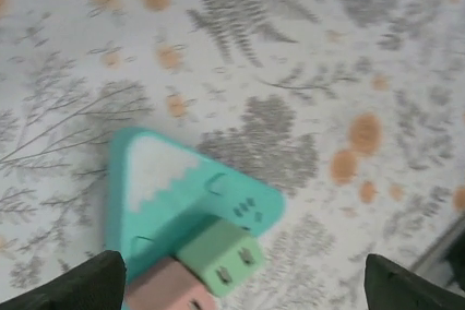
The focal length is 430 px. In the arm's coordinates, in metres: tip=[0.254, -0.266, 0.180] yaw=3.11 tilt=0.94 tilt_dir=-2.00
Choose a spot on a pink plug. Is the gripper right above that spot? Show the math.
Pink plug: at (167, 298)
Going straight down, the gripper lands at: (143, 231)
Offset right in the picture ≈ 0.005 m
Offset up in the picture ≈ -0.035 m
Picture right, in the arm's axes = (cos(yaw), sin(yaw)) = (cos(3.11), sin(3.11)) = (-1.000, 0.032)
Picture up, in the arm's axes = (-sin(yaw), cos(yaw)) = (-0.032, -1.000)
Move = offset right · picture right + offset up · picture up = 0.005 · (-1.000, 0.032) + (-0.035) · (-0.032, -1.000) = (-0.004, 0.035) m
Goal = tip + move = (0.254, -0.266) + (-0.004, 0.035) = (0.250, -0.231) m
Distance to move = √((-0.004)² + 0.035²) = 0.035 m
Lined up (within 0.02 m)? 0.035 ≥ 0.02, so no
